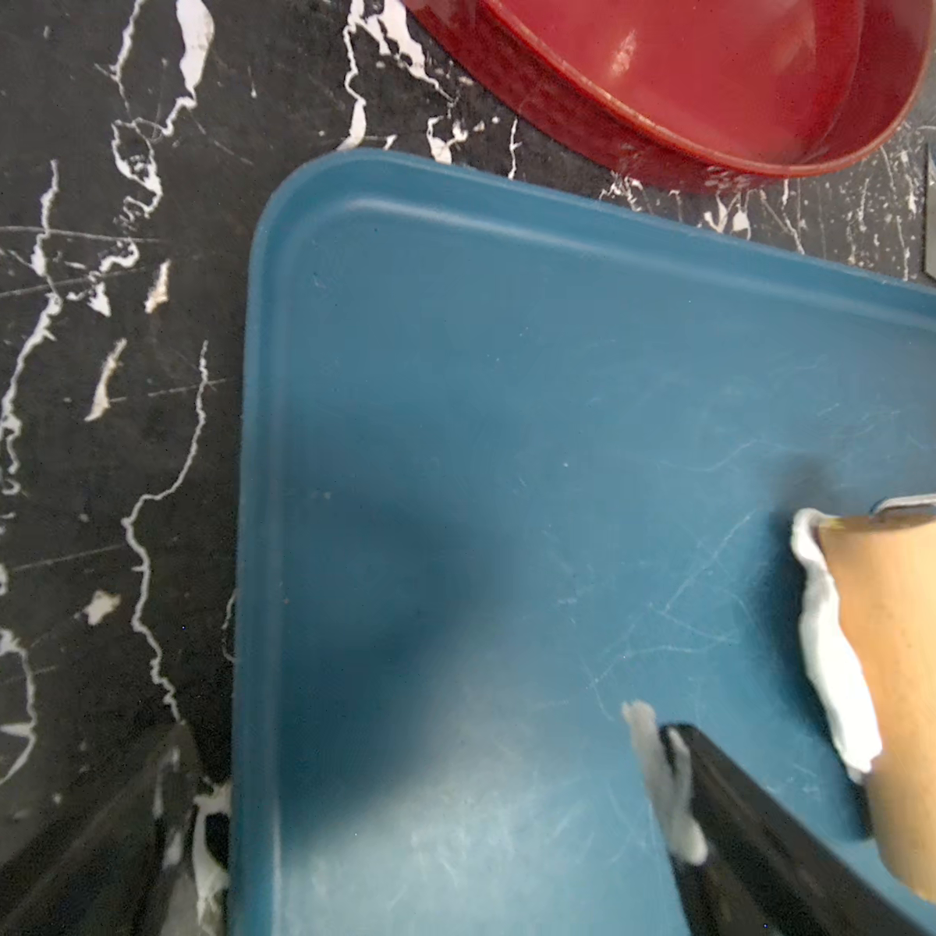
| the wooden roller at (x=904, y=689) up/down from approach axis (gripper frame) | 44 mm down |
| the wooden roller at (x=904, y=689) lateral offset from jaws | 145 mm right |
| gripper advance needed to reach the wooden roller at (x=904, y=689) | 50 mm |
